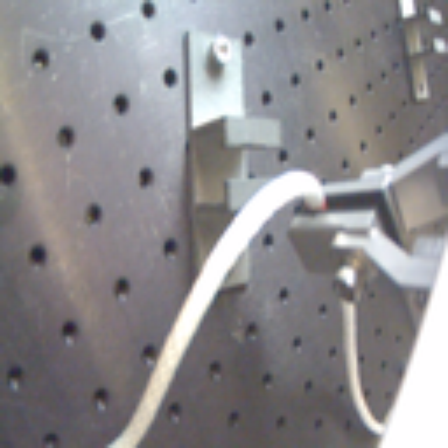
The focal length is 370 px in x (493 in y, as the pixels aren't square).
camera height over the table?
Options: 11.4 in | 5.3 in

5.3 in

